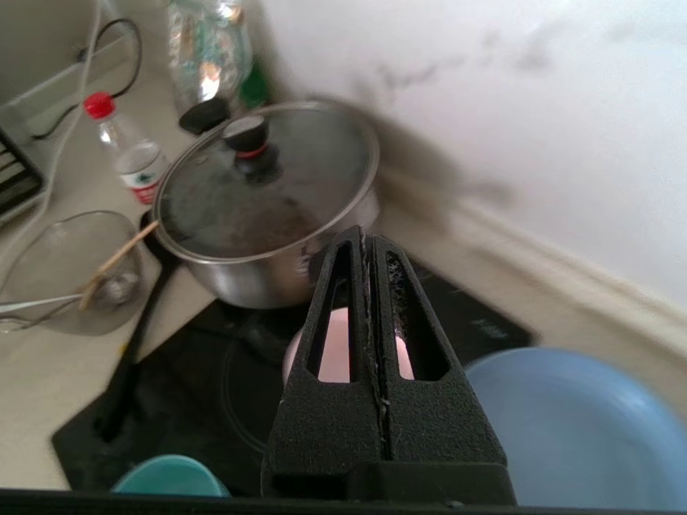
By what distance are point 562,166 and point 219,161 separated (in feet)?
1.20

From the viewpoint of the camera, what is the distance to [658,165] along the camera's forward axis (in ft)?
1.20

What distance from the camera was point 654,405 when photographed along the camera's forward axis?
0.40 m

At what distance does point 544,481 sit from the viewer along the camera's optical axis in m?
0.38

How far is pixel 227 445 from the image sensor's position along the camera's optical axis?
43.8 centimetres

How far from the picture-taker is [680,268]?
404 millimetres

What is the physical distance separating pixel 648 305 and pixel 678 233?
0.298 feet

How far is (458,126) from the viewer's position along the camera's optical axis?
1.646 feet

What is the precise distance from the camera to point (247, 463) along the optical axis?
0.42m

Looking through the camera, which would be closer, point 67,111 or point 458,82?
point 458,82

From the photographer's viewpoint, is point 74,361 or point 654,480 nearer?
point 654,480

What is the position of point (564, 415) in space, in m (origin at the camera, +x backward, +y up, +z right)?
(-0.409, -0.138, 0.192)

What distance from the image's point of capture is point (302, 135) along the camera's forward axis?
1.794ft

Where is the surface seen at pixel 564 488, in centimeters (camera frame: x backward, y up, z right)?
(-37.6, -18.5, 17.7)

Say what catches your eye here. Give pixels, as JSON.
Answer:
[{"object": "pink bowl", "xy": [338, 343]}]

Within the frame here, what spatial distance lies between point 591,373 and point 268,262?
30.8cm

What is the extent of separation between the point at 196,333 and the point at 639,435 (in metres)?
0.44

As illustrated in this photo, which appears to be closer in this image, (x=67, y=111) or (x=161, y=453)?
(x=161, y=453)
